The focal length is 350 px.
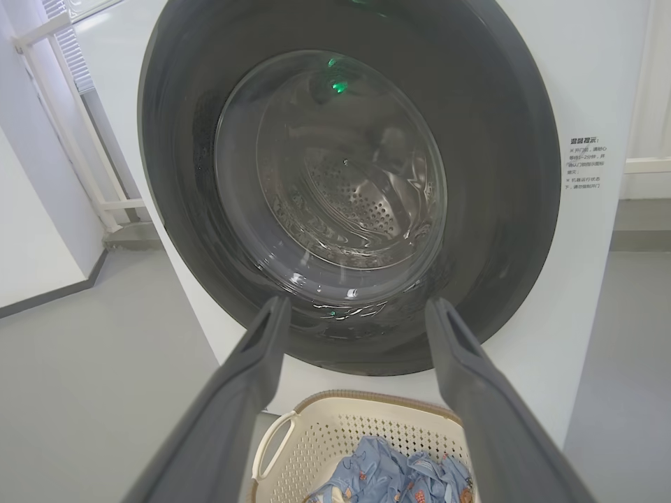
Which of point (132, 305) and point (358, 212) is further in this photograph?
point (132, 305)

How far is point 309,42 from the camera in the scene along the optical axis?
0.304 m

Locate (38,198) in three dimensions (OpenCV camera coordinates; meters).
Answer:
(-1.141, -0.203, 1.312)

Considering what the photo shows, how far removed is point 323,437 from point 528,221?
0.467 meters

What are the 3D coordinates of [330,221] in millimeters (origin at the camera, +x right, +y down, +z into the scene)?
(-7, -39, 459)

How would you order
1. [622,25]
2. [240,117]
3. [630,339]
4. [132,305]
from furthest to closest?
[132,305], [630,339], [240,117], [622,25]

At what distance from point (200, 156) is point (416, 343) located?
34.4 cm

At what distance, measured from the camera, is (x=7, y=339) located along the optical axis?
1.185 metres

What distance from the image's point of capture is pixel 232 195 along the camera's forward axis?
45.8 cm

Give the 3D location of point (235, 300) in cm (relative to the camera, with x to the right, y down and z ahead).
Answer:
(-14.2, 7.0, 48.9)

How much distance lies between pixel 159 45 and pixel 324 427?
56.3 centimetres

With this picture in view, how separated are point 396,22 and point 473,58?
6.6 cm

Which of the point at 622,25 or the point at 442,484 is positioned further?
the point at 442,484

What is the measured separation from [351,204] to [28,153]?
4.988ft

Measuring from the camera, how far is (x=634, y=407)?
1.809 feet

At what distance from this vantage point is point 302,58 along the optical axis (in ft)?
1.071

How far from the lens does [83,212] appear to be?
5.126 feet

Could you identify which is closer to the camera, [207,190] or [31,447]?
[207,190]

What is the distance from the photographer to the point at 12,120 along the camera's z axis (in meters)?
1.263

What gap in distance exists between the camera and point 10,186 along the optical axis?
1.265 metres

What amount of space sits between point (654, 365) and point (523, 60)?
70.2 cm

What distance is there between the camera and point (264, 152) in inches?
16.88

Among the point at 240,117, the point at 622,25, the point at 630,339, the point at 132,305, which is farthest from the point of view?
the point at 132,305
